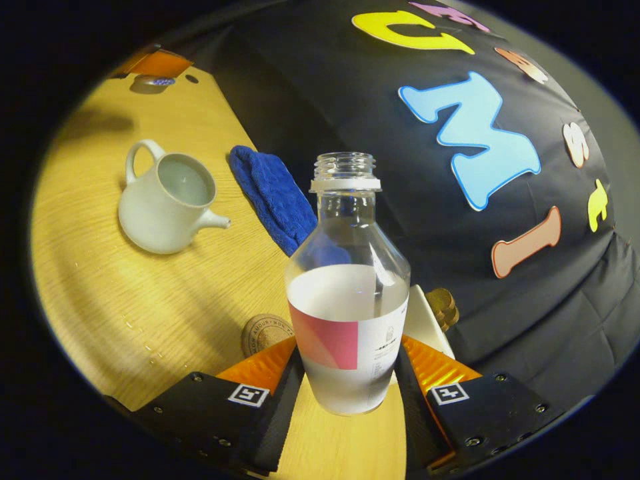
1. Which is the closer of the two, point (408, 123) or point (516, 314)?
Between point (408, 123) and point (516, 314), the one more in the foreground is point (408, 123).
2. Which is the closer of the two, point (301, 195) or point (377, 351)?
Between point (301, 195) and point (377, 351), the one more in the foreground is point (377, 351).
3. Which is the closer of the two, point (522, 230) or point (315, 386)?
Between point (522, 230) and point (315, 386), the one more in the foreground is point (315, 386).
